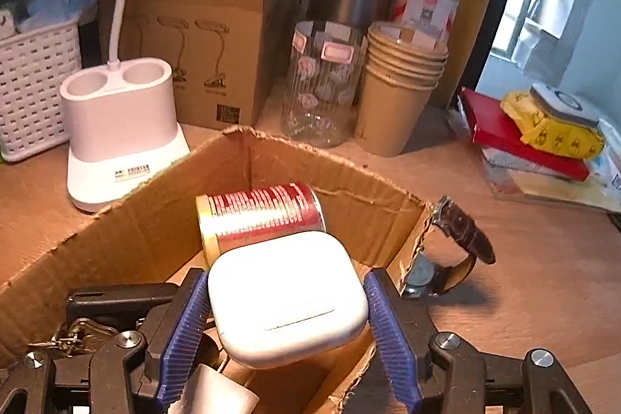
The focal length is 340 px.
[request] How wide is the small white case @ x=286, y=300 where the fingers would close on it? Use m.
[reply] 0.05 m
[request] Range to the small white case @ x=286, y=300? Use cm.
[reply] 10 cm
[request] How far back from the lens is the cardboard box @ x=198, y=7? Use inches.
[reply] 9 in
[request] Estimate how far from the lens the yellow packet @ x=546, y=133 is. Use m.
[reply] 0.28 m
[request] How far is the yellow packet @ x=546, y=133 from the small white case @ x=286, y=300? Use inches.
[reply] 14 in
